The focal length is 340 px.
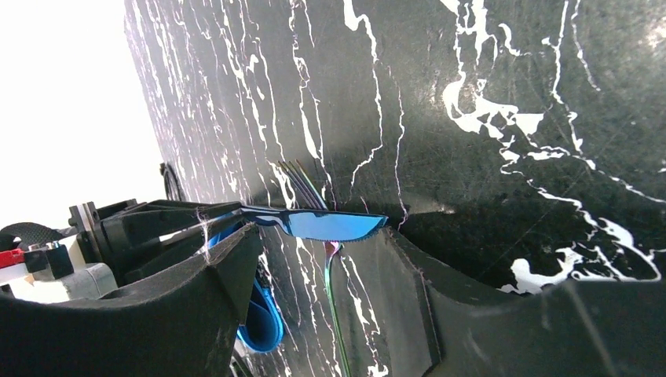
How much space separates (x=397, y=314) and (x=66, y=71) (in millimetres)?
937

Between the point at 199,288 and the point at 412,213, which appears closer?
the point at 199,288

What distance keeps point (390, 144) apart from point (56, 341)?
4.51 inches

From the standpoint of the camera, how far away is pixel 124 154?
79.6cm

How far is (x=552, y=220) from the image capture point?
3.53 inches

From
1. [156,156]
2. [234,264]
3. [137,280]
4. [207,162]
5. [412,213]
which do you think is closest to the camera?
[234,264]

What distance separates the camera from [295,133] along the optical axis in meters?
0.201

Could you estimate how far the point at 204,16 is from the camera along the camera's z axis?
0.284 m

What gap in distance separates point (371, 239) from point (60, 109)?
868 millimetres

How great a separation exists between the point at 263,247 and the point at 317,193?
140 mm

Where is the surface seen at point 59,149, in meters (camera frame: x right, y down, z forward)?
(-0.600, -0.093, 0.736)

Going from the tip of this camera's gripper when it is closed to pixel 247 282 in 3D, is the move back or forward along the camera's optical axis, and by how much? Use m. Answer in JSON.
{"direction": "back", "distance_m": 0.020}

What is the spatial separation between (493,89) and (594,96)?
25 mm

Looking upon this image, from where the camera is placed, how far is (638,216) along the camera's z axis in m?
0.074

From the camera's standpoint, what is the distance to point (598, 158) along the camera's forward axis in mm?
77

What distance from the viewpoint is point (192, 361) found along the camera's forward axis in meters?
0.078

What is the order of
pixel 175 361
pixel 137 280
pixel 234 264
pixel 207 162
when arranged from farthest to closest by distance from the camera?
pixel 207 162 > pixel 137 280 > pixel 234 264 > pixel 175 361

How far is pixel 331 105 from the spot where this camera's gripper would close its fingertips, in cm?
6.0

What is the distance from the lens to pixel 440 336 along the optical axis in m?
0.067

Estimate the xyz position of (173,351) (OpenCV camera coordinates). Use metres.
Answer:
(-0.033, 0.033, 0.069)

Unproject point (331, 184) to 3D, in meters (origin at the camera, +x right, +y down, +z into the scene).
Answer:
(-0.001, -0.004, 0.183)

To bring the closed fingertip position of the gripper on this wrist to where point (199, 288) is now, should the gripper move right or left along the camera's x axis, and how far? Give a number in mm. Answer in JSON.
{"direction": "left", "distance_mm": 25}

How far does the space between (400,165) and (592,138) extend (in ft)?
0.213

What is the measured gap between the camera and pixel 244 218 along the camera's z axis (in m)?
0.317

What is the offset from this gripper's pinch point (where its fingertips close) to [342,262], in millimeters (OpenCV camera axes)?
(13, 23, 45)

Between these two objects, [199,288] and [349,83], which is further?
[349,83]

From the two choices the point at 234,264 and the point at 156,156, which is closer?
the point at 234,264
